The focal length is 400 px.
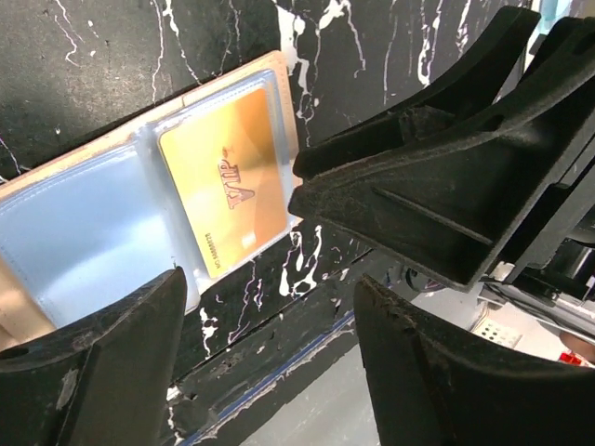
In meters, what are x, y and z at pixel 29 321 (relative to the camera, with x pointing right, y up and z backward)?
(-0.103, -0.038, -0.147)

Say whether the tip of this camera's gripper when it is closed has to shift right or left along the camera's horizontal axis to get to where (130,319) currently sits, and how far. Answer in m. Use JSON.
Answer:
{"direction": "left", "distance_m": 0.027}

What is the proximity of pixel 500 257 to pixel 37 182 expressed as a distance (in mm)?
177

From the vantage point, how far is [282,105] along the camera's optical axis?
0.640 feet

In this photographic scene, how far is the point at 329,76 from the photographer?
0.226 m

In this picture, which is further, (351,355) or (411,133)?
(351,355)

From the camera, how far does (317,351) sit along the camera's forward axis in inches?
14.26

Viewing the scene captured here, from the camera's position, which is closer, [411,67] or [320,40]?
[320,40]

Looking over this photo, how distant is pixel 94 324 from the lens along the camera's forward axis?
0.087 meters

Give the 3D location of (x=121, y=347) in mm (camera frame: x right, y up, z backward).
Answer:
(-38, -27, -84)

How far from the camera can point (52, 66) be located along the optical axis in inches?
4.96

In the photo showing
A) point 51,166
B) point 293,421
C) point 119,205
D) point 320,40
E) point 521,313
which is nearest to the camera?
point 51,166

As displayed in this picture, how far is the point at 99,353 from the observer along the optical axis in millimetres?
73

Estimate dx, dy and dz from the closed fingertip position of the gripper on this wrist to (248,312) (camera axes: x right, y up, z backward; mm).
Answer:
(-21, -40, -115)

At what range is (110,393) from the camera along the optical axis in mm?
78

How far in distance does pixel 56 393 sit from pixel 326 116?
0.208m

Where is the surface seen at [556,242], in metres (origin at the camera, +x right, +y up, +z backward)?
(0.100, -0.007, -0.160)

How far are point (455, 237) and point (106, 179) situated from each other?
0.142m

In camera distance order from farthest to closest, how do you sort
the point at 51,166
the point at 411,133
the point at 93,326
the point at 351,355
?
the point at 351,355, the point at 411,133, the point at 51,166, the point at 93,326

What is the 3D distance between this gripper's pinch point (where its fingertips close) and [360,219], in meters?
0.049

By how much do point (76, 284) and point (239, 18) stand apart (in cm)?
12.8

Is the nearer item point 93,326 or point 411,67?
point 93,326

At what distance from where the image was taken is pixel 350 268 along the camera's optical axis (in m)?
0.349

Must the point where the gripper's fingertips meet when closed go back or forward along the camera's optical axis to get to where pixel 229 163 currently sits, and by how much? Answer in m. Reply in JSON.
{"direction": "forward", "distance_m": 0.035}

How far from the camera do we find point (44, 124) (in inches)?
5.16

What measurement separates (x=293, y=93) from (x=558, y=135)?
4.75 inches

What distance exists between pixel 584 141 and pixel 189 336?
205mm
